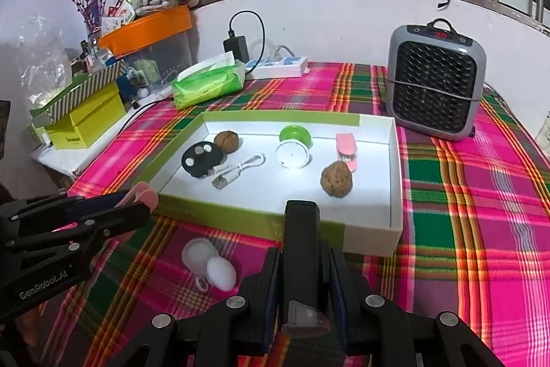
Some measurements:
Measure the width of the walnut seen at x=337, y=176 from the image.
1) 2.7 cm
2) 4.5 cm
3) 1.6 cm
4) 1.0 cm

1

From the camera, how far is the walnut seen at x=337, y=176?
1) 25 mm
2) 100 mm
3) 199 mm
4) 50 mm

3

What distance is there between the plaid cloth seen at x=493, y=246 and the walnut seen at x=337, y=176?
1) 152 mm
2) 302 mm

1

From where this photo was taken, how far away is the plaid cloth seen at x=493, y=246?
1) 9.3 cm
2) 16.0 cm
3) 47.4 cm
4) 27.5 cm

2

